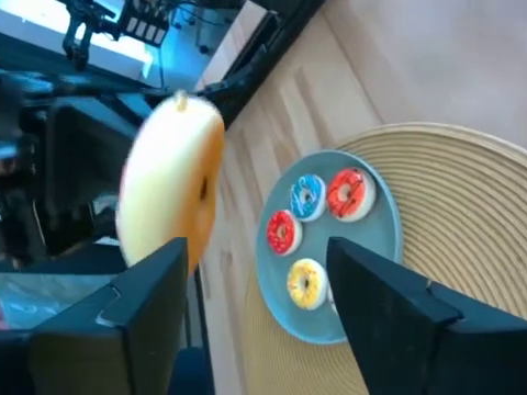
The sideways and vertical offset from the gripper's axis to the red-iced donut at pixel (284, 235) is 4.7 centimetres to the right and 12.2 centimetres down.
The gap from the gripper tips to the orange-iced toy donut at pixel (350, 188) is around 23.4 centimetres.
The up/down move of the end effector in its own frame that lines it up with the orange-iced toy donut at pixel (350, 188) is 5.0 centimetres down.
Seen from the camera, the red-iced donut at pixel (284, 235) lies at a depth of 39.1 centimetres.
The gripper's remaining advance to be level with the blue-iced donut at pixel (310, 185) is 25.3 centimetres.
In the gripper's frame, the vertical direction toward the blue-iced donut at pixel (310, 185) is down.
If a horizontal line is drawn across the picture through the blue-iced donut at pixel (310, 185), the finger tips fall below it.
